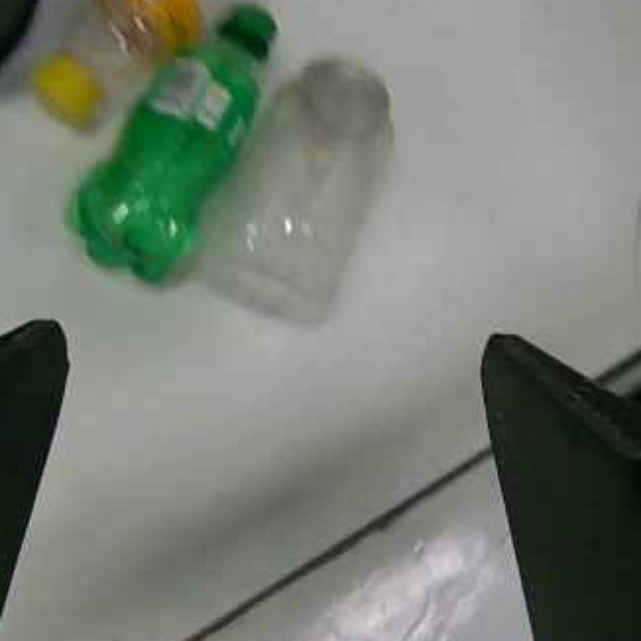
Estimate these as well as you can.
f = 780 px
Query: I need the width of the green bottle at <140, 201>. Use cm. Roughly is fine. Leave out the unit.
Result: 5
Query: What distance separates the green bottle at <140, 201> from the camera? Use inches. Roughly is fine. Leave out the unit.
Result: 14
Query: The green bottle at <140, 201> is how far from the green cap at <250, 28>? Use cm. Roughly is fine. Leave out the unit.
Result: 12
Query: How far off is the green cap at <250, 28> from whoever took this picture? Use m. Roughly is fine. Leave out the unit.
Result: 0.41
